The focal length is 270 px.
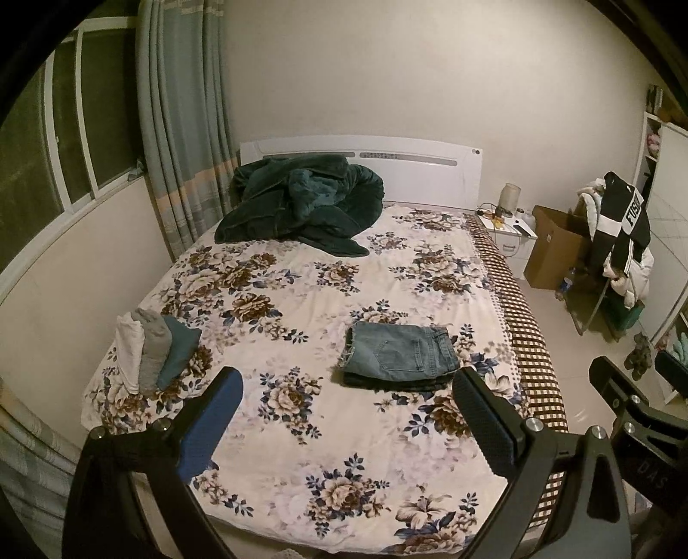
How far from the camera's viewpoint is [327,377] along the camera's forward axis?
0.80 m

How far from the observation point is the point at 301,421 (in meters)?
0.69

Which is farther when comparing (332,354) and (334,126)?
(334,126)

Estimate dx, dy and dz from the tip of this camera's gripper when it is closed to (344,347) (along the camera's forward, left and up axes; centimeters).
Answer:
(76.2, 0.2, -15.9)

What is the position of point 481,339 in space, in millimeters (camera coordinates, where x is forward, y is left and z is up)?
(880, -511, -181)

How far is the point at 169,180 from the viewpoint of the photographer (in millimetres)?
1260

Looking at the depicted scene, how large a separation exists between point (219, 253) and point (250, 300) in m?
0.48

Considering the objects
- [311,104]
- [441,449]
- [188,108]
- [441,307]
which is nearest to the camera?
[441,449]

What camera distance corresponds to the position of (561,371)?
127.3 centimetres

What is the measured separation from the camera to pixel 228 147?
70.46 inches

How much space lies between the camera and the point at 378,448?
626 mm

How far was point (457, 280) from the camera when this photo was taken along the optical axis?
116.1cm

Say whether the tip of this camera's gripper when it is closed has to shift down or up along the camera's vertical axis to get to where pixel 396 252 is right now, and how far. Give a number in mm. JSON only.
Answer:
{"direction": "up", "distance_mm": 239}

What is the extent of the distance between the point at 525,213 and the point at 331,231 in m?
1.75

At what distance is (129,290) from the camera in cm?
118.3

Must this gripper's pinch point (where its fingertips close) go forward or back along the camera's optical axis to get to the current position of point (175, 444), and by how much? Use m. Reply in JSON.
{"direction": "back", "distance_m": 0.073}

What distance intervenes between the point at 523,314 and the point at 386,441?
814 mm

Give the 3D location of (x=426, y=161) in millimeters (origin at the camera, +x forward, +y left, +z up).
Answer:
(1753, -617, 983)

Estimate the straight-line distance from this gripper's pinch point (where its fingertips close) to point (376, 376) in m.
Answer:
0.64

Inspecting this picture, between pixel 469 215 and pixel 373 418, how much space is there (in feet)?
5.42

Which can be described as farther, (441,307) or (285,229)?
(285,229)

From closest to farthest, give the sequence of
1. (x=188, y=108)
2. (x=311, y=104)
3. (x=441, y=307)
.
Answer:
(x=441, y=307) < (x=188, y=108) < (x=311, y=104)

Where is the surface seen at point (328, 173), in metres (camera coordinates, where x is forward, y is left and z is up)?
(1.539, 0.101, 0.744)

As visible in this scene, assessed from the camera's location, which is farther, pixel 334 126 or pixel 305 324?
pixel 334 126

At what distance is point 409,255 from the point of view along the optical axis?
1.34 m

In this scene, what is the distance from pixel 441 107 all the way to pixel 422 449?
205.9 centimetres

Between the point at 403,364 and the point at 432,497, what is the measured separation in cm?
41.2
